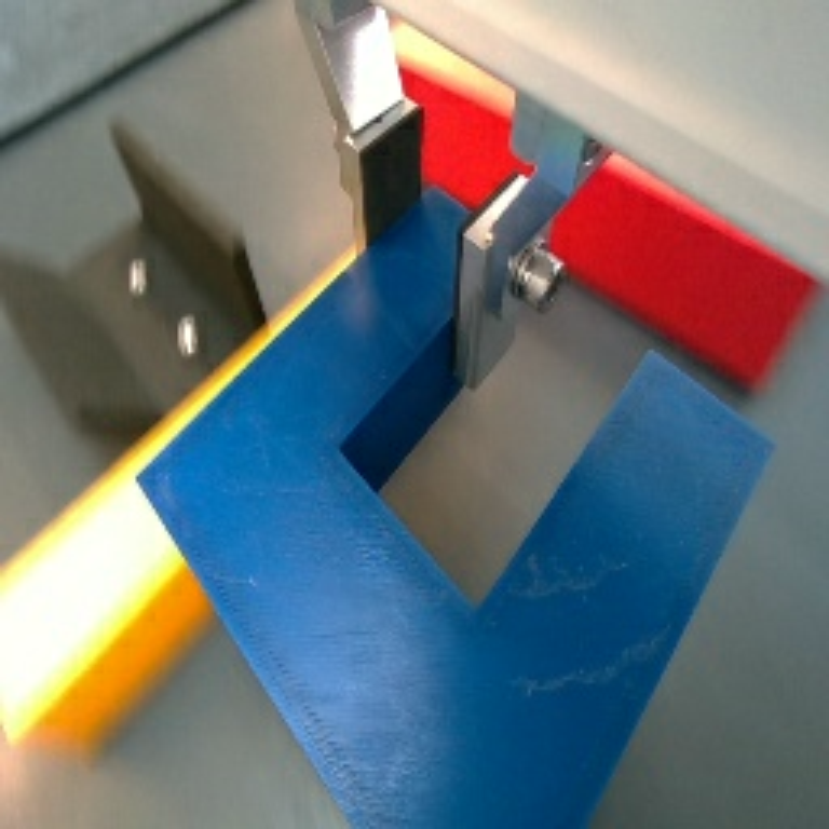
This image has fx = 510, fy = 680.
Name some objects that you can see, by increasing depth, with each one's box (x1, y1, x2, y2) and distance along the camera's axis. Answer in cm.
1. yellow block: [0, 253, 353, 755], 16.0 cm
2. red block: [405, 71, 819, 389], 22.5 cm
3. black metal bracket: [0, 123, 266, 437], 25.7 cm

